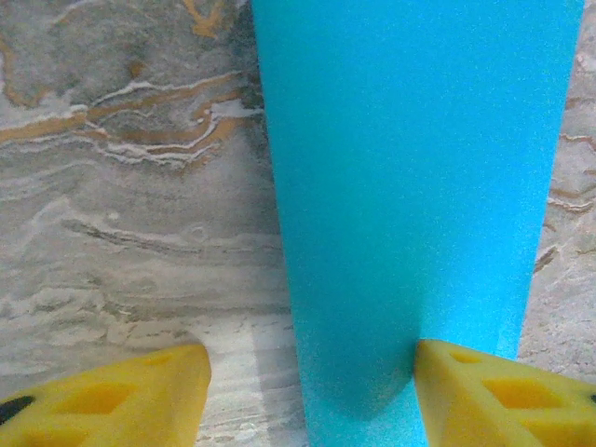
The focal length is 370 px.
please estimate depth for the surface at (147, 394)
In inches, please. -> 2.6 inches
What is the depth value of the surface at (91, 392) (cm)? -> 7.0 centimetres
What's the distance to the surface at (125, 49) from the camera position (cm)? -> 6.4 centimetres
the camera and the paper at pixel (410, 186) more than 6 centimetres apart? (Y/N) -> Y
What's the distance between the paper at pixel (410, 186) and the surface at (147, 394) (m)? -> 0.067 metres
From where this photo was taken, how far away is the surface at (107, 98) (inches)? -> 2.6 inches
